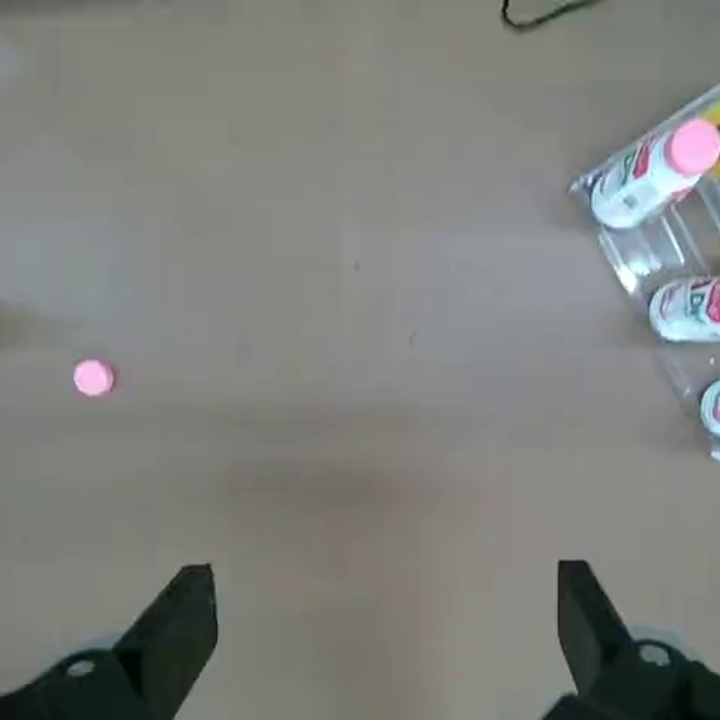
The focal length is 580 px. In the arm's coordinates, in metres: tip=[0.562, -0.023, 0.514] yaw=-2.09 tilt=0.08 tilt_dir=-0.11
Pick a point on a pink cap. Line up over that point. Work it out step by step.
Pink cap: pixel (693, 150)
Going straight down, the gripper lands at: (432, 391)
Offset right in the picture ≈ 0.209 m
Offset up in the picture ≈ 0.204 m
Picture right, in the arm's axes = (cos(yaw), sin(yaw)) = (cos(-2.09), sin(-2.09)) = (-0.496, -0.868)
Picture up, in the arm's axes = (-sin(yaw), cos(yaw)) = (0.868, -0.496)
Move = offset right * picture right + offset up * picture up = 0.209 * (-0.496, -0.868) + 0.204 * (0.868, -0.496) = (0.073, -0.283) m
Goal = tip + move = (0.562, -0.023) + (0.073, -0.283) = (0.635, -0.306) m
Distance to move = sqrt(0.073^2 + (-0.283)^2) = 0.292 m
Lined up already (within 0.02 m)? 0.292 >= 0.02, so no
